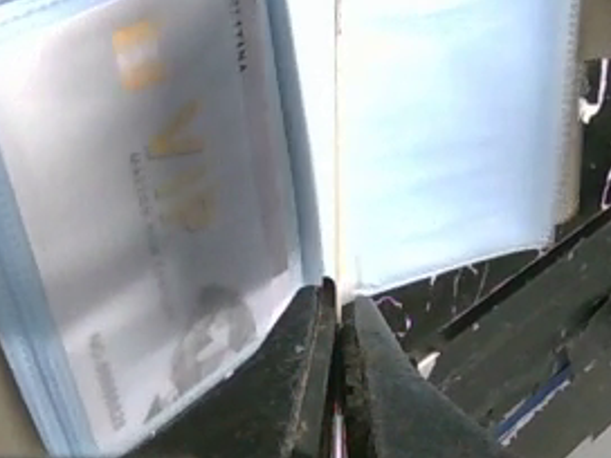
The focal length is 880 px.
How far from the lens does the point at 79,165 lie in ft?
0.506

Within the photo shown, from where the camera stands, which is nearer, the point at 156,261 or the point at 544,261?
the point at 156,261

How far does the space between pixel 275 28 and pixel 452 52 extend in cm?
3.7

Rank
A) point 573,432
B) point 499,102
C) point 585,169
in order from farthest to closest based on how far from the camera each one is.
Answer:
1. point 573,432
2. point 585,169
3. point 499,102

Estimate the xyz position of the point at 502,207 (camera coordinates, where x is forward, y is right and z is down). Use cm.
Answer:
(19.8, 4.5, -0.5)

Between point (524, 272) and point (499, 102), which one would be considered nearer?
point (499, 102)

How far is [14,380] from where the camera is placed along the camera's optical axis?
0.171 metres

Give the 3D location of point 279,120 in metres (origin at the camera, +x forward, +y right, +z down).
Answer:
(0.179, -0.005, -0.022)

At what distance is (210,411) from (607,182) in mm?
255

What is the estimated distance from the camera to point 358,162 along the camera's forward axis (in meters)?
0.185

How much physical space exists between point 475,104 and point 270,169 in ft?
0.148

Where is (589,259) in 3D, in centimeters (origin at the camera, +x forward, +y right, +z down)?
(33.3, 10.9, 1.2)

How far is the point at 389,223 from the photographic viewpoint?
194 millimetres

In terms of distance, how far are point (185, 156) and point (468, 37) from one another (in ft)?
0.202

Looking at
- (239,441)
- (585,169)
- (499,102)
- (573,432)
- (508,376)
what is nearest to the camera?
(239,441)

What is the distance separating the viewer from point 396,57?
175 mm

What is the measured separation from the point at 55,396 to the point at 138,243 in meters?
0.034

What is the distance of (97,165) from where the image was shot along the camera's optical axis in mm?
157

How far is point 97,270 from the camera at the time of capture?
0.541ft

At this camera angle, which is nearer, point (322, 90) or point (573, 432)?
point (322, 90)

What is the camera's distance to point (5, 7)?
0.450 ft

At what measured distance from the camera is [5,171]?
0.147 meters
